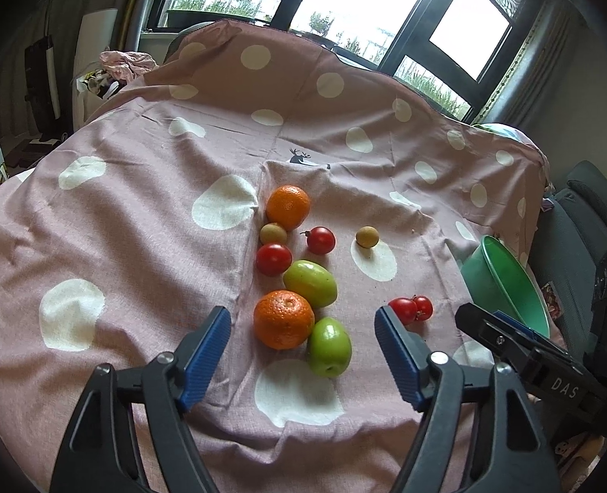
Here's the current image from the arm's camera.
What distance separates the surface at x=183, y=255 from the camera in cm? 16.6 cm
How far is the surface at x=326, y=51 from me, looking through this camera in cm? 42.7 cm
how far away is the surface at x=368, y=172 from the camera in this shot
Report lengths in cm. 40.1 cm
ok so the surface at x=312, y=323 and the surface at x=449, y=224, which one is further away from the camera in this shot the surface at x=449, y=224
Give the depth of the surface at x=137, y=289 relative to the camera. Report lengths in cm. 14.6 cm
